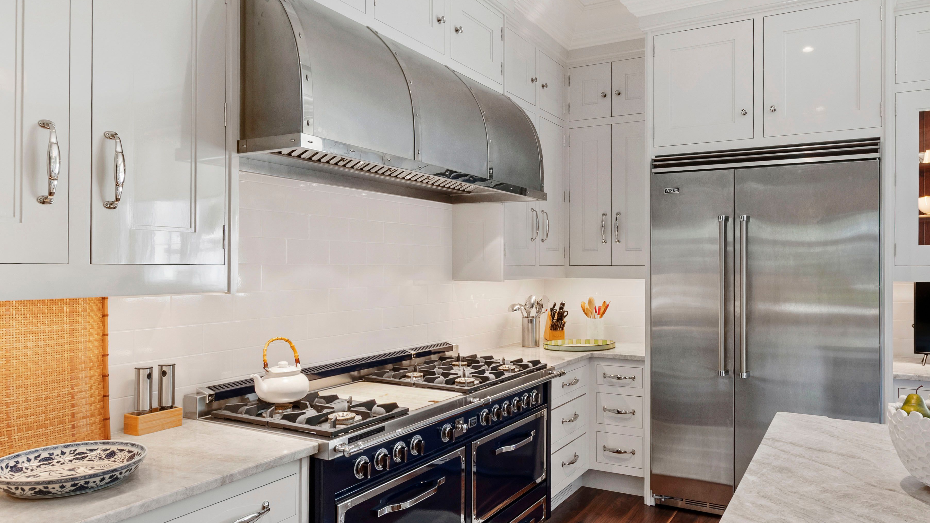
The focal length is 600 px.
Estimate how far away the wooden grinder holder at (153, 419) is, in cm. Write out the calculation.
Endpoints: (123, 425), (182, 416)
Real span ≈ 19.6 cm
Apparent span = √((182 - 123)² + (425 - 416)²) = 60 px
Depth = focal length · real span / apparent span = 600 · 19.6 / 60 = 196.0 cm
